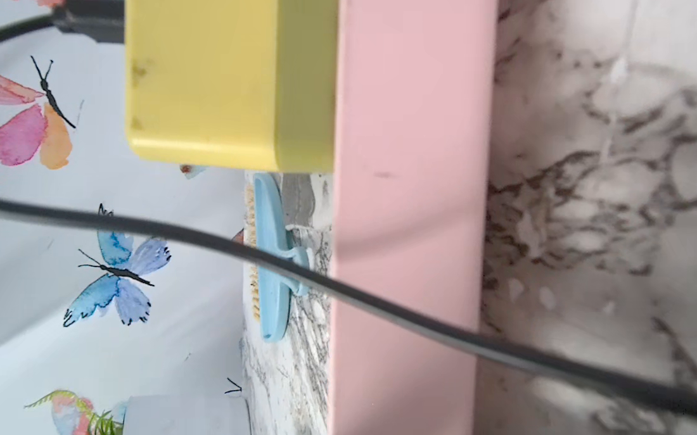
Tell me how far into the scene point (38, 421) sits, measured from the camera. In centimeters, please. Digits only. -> 54
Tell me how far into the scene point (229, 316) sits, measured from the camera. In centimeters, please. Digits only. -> 59
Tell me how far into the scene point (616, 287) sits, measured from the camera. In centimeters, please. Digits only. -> 7
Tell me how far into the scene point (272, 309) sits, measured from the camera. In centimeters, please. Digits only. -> 32
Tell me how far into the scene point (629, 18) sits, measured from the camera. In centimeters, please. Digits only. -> 7
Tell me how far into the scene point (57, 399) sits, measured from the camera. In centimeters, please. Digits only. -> 54
